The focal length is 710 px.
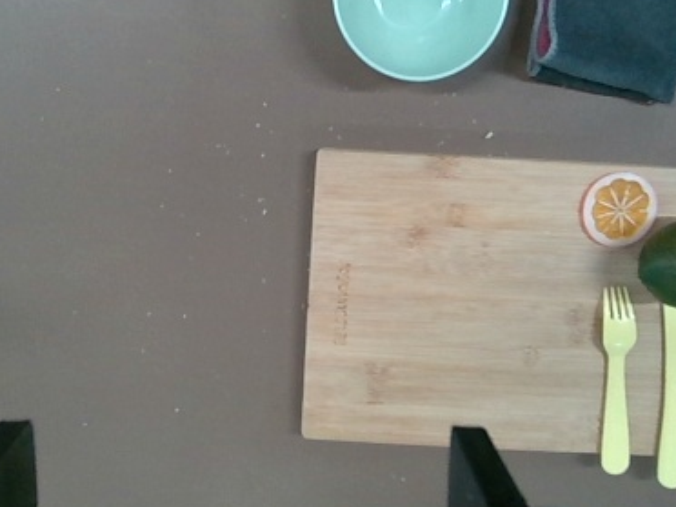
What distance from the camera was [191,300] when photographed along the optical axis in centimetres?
56.9

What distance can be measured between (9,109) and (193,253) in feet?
0.596

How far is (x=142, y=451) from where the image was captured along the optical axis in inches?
23.69

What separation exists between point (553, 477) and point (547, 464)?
13mm

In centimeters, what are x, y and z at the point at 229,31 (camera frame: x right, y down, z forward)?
(-8.2, -16.8, 51.6)

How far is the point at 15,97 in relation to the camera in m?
0.522

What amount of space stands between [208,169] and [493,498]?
0.450 m

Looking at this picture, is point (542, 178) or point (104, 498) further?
point (104, 498)

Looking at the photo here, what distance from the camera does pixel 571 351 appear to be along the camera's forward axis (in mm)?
579

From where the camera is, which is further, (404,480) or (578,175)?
(404,480)

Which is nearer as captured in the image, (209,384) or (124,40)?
(124,40)

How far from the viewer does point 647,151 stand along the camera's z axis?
55.2cm

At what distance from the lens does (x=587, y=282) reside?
1.847 feet

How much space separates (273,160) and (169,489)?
0.974 ft

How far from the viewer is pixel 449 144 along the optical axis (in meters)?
0.544

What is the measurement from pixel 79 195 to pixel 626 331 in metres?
0.440

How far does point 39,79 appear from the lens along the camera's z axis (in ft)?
1.702

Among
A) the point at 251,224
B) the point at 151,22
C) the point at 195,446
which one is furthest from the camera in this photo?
the point at 195,446

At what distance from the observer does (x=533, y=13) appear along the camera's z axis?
52.1 cm

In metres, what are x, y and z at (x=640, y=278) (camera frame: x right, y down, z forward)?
(0.222, 0.018, 0.535)

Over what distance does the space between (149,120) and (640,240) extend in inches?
15.32

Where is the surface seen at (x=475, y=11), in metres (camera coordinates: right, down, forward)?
(0.096, -0.169, 0.484)

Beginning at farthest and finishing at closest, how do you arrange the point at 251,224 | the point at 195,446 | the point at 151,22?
the point at 195,446 > the point at 251,224 > the point at 151,22
